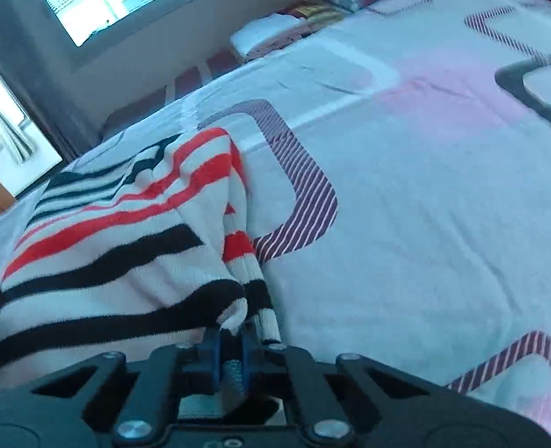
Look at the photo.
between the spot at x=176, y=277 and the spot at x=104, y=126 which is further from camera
spot at x=104, y=126
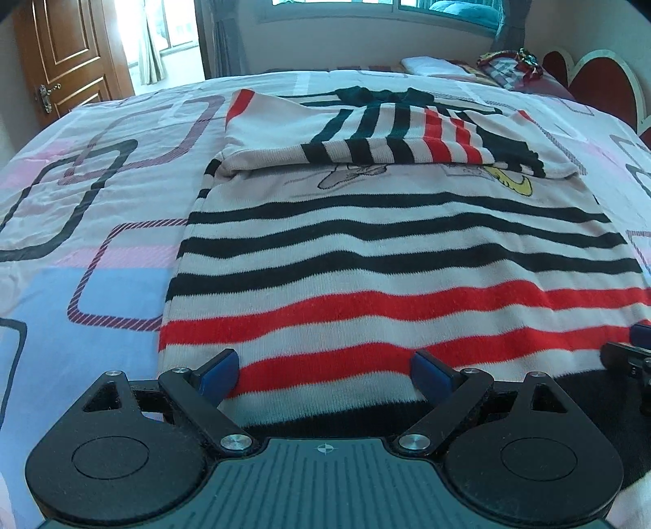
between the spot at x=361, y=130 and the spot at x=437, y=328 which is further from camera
spot at x=361, y=130
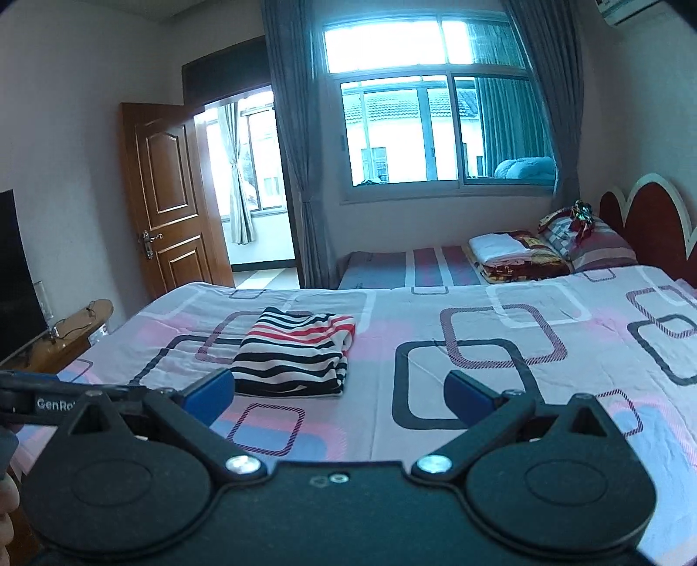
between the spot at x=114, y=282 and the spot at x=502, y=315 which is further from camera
spot at x=114, y=282
